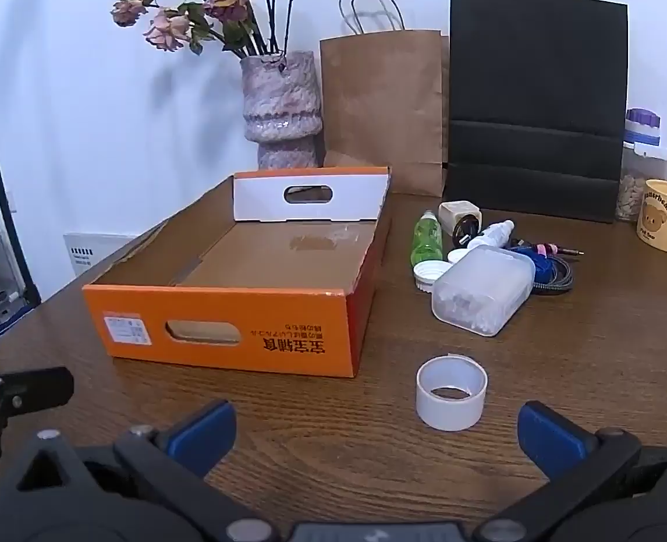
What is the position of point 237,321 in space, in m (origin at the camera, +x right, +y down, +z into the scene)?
(-0.067, 0.034, 0.296)

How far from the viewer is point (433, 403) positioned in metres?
0.247

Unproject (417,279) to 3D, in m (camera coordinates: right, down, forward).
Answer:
(0.080, 0.008, 0.411)

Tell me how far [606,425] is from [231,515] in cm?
27.2

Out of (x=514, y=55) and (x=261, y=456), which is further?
(x=514, y=55)

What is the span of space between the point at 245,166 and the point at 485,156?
50.6 cm

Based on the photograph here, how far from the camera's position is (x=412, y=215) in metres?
0.600

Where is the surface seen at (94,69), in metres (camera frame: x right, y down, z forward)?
(-0.635, -0.530, 0.920)

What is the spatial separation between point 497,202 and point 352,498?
0.503m

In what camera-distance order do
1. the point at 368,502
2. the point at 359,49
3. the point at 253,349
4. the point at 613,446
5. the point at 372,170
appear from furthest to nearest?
the point at 359,49
the point at 372,170
the point at 253,349
the point at 368,502
the point at 613,446

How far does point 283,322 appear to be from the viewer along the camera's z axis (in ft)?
0.947

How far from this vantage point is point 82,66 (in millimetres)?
931

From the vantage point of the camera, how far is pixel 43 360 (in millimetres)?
358

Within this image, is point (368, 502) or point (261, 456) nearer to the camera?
point (368, 502)

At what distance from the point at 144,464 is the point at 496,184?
61.1 cm

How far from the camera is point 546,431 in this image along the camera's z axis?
0.334ft

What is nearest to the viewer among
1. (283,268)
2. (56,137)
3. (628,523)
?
(628,523)

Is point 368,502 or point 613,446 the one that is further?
point 368,502

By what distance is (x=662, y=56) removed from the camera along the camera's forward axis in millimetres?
490

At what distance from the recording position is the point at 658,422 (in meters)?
0.223

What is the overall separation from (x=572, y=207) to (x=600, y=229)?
0.177 ft

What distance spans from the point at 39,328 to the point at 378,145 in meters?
0.557

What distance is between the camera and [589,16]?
17.32 inches
